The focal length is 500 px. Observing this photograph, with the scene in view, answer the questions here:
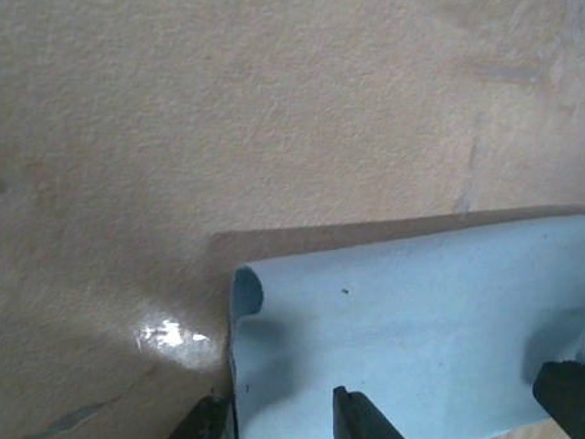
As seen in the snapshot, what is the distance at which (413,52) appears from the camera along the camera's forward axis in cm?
10.3

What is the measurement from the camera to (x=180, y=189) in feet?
0.268

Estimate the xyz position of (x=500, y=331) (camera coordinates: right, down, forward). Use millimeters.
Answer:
(58, 31, 139)

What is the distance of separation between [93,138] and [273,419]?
6.5cm

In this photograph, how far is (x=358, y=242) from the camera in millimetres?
106

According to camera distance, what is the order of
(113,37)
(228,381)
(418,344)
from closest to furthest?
(113,37) → (228,381) → (418,344)

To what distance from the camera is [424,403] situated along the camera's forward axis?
0.423 feet

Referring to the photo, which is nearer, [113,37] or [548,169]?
[113,37]

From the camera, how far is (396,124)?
0.105m

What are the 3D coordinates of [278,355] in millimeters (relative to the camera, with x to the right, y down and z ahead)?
(-3, 27, 98)

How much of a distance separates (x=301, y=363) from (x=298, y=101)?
0.052 meters

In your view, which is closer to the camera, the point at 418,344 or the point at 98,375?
the point at 98,375

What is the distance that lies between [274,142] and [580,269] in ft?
0.382

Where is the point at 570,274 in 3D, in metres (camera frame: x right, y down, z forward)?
(0.084, 0.017, 0.153)

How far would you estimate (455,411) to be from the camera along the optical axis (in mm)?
138

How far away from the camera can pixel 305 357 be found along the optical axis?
4.00 inches

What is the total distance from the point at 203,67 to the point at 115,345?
47 millimetres

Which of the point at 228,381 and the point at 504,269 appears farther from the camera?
the point at 504,269

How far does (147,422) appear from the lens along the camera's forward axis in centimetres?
8.7

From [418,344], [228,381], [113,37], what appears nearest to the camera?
[113,37]

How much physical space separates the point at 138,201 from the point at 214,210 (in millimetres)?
13

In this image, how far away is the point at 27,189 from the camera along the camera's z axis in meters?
0.069
